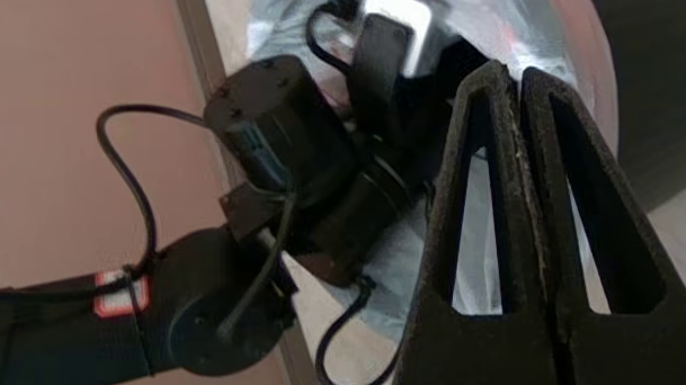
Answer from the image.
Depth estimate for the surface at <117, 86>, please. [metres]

Approx. 0.914 m.

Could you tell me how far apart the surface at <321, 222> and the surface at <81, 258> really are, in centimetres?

Approx. 57.4 cm.

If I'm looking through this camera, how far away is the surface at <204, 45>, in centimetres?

Approx. 98.2 cm.

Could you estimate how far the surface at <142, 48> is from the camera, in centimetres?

Approx. 93.9 cm.

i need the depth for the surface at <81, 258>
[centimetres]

Approx. 86.7 cm.

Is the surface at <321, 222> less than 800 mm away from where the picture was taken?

Yes.

